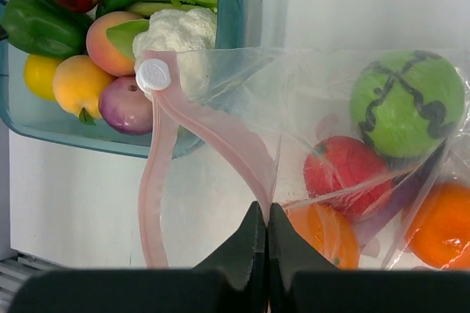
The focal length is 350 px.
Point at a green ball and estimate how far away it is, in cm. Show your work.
Location: (406, 105)
Edge pixels: (350, 104), (464, 104)
Size in pixels = 464 - 350 = 114 px
True size ≈ 9.3 cm
Depth = focal length × true size / size in pixels = 350 × 9.3 / 114 = 28.6 cm
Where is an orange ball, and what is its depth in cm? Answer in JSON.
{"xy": [453, 231], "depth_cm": 27.7}
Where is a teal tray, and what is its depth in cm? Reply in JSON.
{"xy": [33, 117], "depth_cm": 45.2}
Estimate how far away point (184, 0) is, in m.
0.396
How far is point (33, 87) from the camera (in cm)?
45.9
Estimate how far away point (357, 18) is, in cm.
35.0
